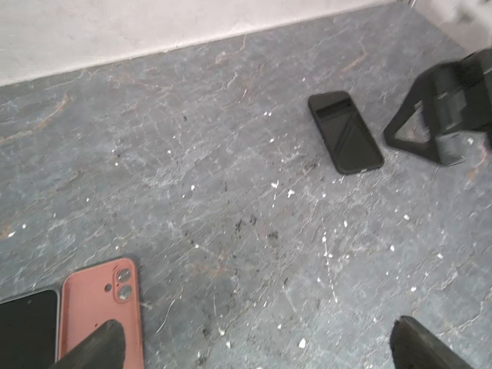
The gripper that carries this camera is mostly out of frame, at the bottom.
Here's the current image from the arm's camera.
how far do the fingers have to go forward to get to the empty pink case at pixel (88,307)
[cm] Reply in plain English.
=> It's 14.4cm.
Horizontal and vertical move so the jaws point at the bare black phone at pixel (12,348)? [cm] Reply in plain English.
=> Approximately 23.5cm to the left and 16.4cm down.
My fingers vs the empty pink case at pixel (88,307): how far apart, left to right? [cm] Reply in plain English.
=> Close to 17.7cm to the left.
